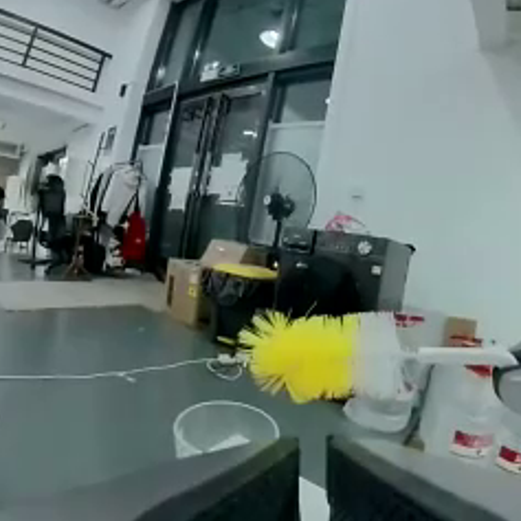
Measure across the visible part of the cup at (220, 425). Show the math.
True size ≈ 8.2 cm
Edges: (173, 432), (274, 418)
Size in the image = √((274 - 173)² + (432 - 418)²) = 102 px
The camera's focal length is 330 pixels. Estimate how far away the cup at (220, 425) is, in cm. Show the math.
Distance from the camera = focal length · true size / size in the image = 330 · 8.2 / 102 = 26.5 cm
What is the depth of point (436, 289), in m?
2.120
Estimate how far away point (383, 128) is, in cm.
230.4
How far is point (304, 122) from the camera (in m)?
3.064
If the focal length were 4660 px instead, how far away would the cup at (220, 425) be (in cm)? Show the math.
Distance from the camera = focal length · true size / size in the image = 4660 · 8.2 / 102 = 374.6 cm
